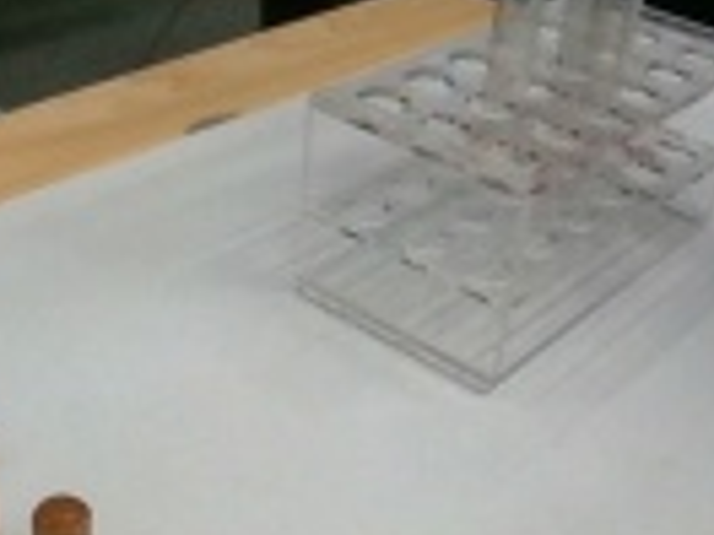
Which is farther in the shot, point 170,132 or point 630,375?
point 170,132

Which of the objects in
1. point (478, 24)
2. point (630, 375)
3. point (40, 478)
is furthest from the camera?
point (478, 24)

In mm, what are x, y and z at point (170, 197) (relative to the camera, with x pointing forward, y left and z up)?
(448, 70, 26)

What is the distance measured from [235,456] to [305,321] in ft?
0.228

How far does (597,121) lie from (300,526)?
0.520 ft

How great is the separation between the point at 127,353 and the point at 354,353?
7.0 centimetres

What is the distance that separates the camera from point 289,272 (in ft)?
1.342

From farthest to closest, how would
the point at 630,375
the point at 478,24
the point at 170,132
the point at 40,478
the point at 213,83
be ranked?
the point at 478,24 > the point at 213,83 > the point at 170,132 > the point at 630,375 > the point at 40,478

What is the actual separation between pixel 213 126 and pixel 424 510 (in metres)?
0.279

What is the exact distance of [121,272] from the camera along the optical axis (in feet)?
1.313

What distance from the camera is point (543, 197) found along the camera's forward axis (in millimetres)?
331

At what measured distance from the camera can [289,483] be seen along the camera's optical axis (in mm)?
319

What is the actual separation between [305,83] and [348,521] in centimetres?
32.8

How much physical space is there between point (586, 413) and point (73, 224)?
194 mm

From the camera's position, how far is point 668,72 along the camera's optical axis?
1.349 feet

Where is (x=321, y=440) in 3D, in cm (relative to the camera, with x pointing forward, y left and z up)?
(33.6, 1.0, -5.0)

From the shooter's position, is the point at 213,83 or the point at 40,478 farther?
the point at 213,83

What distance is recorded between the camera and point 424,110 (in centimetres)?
36.3

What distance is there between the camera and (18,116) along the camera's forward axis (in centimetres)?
53.8

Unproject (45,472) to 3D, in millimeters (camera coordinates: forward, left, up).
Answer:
(315, 84, -56)

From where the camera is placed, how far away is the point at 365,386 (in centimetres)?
35.9

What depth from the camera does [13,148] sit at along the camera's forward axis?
1.678 feet
